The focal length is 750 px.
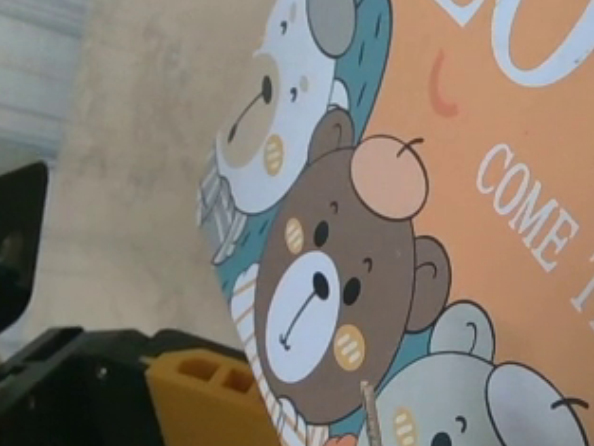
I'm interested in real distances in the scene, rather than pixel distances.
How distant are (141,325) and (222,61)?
15.0cm

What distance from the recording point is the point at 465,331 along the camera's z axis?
0.10 meters

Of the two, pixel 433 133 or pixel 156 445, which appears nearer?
pixel 433 133

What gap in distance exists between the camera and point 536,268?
0.300ft

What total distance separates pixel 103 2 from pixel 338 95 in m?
0.49

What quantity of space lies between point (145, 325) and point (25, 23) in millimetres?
364

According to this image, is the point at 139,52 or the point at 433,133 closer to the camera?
the point at 433,133

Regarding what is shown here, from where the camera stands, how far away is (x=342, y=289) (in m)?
0.13

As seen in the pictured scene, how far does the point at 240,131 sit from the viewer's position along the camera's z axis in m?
0.17

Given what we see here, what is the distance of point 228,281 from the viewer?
16.6 cm

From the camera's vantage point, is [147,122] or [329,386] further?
[147,122]

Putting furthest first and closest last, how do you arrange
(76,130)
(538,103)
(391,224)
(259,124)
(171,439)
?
(76,130)
(171,439)
(259,124)
(391,224)
(538,103)

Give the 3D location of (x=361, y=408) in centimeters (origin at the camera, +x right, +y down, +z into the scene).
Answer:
(1.0, 3.0, 11.9)

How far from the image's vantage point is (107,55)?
1.833ft

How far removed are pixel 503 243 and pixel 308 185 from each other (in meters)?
0.05

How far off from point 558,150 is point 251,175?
0.275 feet

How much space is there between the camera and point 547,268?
0.09 metres

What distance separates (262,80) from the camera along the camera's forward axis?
0.17 meters

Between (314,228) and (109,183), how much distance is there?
1.296ft

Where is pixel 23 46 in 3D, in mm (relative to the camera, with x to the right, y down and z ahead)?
(-225, -145, 673)

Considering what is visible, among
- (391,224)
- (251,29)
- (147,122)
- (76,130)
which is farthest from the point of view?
(76,130)

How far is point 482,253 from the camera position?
0.10 meters

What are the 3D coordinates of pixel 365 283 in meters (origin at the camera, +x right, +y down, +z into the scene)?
(0.011, 0.010, 0.122)
